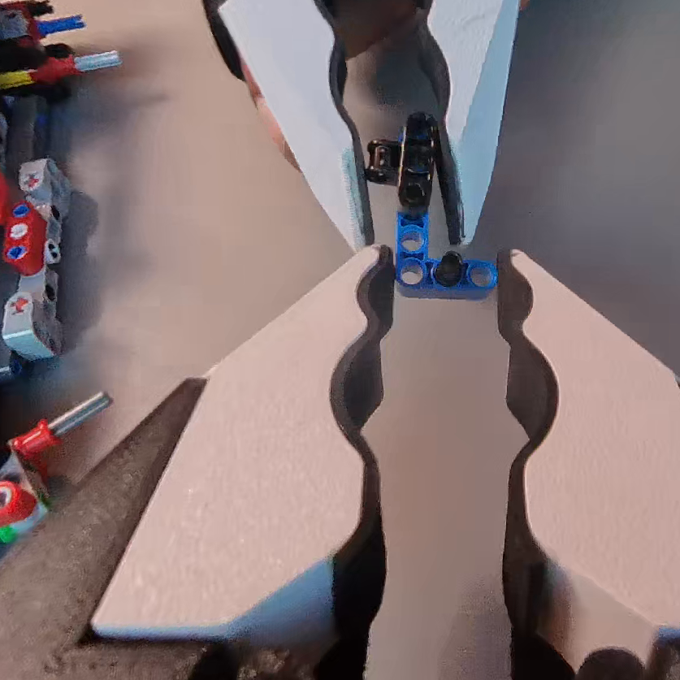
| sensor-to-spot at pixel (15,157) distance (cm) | 24.6 |
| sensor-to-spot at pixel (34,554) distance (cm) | 7.8 |
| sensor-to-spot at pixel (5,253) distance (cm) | 21.0 |
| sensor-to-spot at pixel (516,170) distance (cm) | 22.0 |
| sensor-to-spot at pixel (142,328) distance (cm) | 21.4 |
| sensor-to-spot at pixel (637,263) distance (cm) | 19.4 |
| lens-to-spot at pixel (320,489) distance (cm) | 8.0 |
